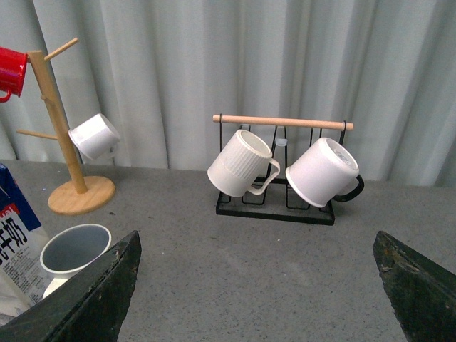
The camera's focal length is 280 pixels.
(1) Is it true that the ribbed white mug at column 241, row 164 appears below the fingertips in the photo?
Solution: no
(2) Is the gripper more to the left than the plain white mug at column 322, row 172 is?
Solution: yes
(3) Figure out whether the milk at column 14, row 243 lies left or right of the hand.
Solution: left
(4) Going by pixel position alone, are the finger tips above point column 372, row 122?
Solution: no
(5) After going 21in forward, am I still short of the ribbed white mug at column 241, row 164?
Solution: no
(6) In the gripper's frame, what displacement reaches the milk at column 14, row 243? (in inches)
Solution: 10.0in to the left, 6.3in down, 6.4in forward
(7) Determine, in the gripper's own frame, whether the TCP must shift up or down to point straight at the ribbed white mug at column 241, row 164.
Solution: down
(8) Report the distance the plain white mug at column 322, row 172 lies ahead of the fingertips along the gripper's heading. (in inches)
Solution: about 12.4in
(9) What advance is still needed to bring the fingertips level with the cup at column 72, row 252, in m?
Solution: about 0.201m
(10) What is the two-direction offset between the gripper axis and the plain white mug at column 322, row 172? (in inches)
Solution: 5.5in to the right, 6.0in down
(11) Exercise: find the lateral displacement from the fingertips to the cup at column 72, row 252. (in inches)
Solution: 8.7in to the left
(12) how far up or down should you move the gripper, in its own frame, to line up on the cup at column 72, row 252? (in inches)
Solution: 8.4in down
